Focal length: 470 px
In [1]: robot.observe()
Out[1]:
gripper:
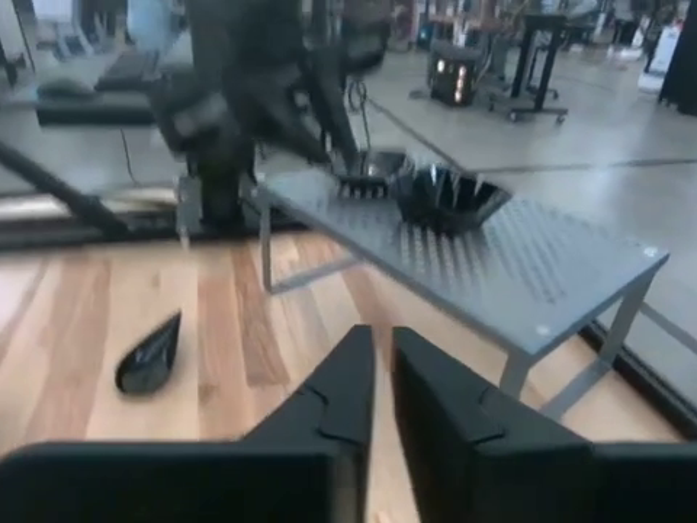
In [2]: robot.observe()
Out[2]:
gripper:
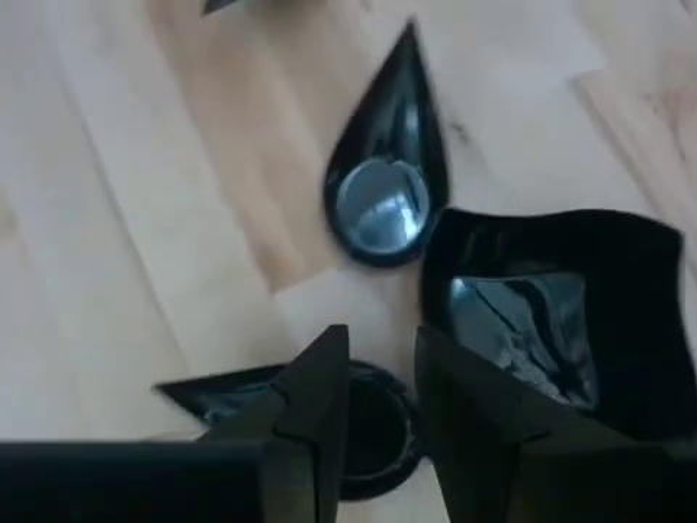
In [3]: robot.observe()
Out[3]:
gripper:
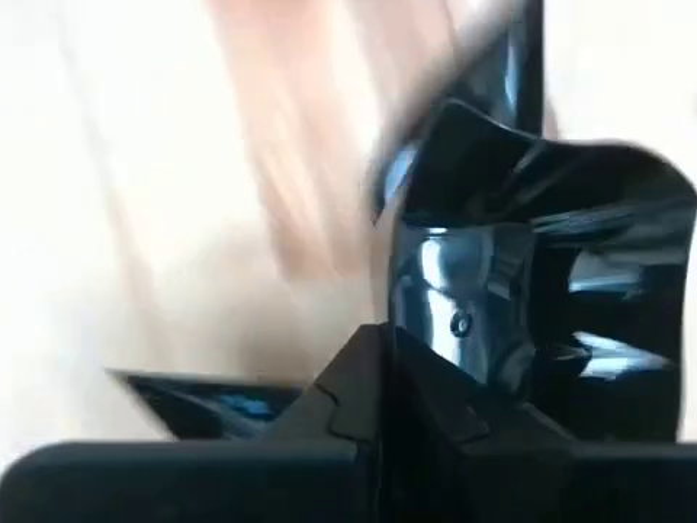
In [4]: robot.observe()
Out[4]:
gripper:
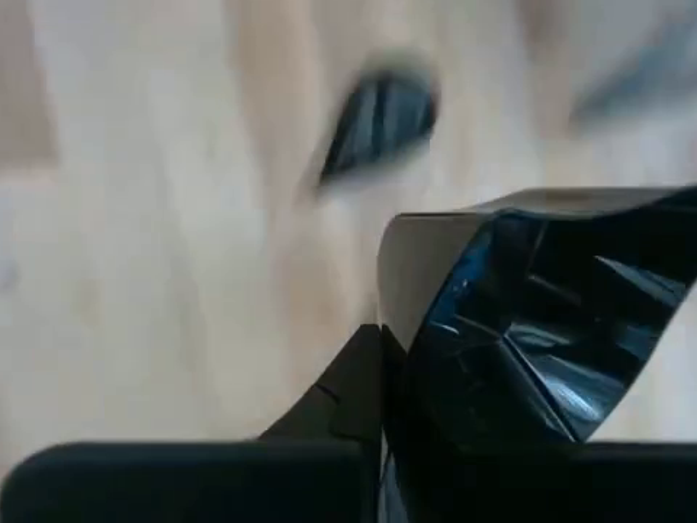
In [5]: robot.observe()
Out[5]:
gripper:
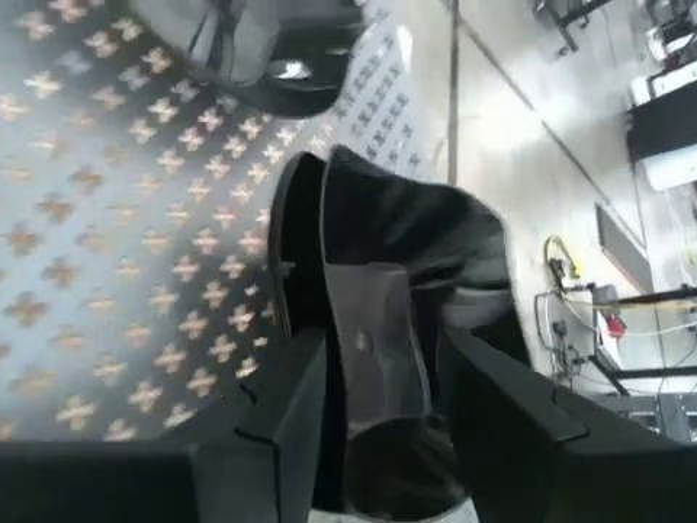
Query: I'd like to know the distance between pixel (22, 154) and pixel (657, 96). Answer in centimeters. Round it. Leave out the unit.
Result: 523
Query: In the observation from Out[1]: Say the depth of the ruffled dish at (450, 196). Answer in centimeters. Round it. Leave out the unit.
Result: 42
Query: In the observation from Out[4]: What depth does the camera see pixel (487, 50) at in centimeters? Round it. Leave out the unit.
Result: 28
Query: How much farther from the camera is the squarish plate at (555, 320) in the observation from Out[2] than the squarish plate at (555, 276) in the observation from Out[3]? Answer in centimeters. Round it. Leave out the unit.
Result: 4
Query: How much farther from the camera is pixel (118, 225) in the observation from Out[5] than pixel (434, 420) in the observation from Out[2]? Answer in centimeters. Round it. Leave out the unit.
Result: 17
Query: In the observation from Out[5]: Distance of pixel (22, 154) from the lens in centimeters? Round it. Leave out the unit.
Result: 23
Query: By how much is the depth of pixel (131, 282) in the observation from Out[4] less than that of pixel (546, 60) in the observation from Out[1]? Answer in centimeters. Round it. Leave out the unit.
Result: 462
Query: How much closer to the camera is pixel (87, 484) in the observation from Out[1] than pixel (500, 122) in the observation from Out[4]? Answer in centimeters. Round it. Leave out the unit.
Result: 25
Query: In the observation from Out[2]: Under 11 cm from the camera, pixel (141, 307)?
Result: no
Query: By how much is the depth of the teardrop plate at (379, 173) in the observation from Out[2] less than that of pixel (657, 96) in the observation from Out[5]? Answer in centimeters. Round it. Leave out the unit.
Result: 411
